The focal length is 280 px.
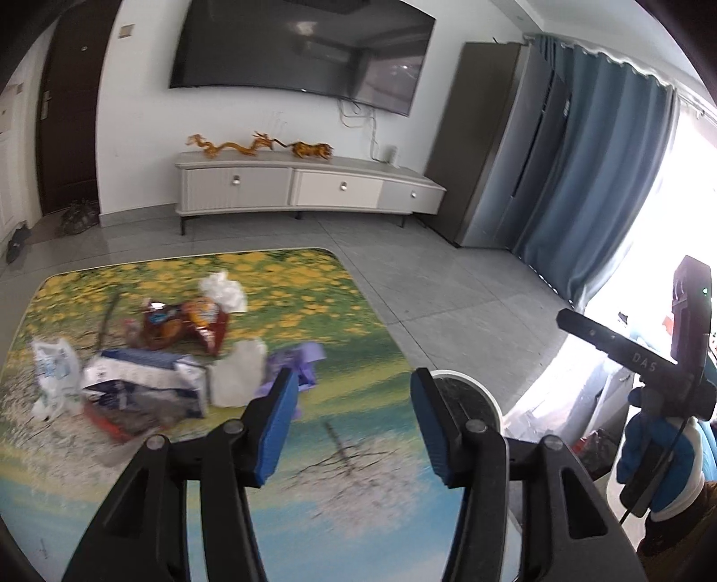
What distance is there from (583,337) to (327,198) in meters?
1.593

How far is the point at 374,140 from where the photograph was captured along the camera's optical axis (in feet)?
5.690

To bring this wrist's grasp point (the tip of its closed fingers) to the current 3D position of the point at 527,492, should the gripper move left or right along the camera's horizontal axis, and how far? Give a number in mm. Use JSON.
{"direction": "right", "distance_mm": 52}

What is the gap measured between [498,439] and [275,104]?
5.800ft

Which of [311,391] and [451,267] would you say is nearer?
[311,391]

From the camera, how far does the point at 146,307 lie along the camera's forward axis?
0.265 metres

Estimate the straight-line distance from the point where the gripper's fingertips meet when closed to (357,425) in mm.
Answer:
153

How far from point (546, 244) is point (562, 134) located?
3.478 feet

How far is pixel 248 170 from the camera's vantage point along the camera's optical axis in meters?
1.236

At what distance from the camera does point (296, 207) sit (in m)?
1.525

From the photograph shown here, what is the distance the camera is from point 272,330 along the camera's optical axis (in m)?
0.329

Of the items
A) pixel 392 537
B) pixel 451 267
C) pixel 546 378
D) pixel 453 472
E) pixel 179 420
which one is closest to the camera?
pixel 453 472

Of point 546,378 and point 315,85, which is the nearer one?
point 546,378

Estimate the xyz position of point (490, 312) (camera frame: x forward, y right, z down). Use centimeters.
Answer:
(139.2, 75.1, 6.0)

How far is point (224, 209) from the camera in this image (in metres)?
1.311

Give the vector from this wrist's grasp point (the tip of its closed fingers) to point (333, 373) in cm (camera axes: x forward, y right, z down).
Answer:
(17.0, -2.4, 4.6)

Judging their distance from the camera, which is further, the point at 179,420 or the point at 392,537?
the point at 179,420

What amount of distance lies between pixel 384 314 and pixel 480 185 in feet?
4.138

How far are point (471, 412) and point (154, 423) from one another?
2.147 feet

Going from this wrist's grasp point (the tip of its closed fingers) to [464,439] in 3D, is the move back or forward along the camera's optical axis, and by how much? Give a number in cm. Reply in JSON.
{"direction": "back", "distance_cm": 5.9}

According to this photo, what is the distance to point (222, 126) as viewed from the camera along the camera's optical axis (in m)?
1.204

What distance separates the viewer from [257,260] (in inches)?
17.35

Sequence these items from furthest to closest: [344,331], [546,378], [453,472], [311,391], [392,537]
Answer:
[546,378] → [344,331] → [311,391] → [392,537] → [453,472]

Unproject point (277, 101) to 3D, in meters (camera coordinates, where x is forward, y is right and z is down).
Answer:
(1.254, -0.453, -1.175)

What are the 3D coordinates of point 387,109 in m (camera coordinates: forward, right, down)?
(1.538, 0.223, -1.322)

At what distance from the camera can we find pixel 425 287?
1.421 metres

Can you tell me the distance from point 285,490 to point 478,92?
2.342m
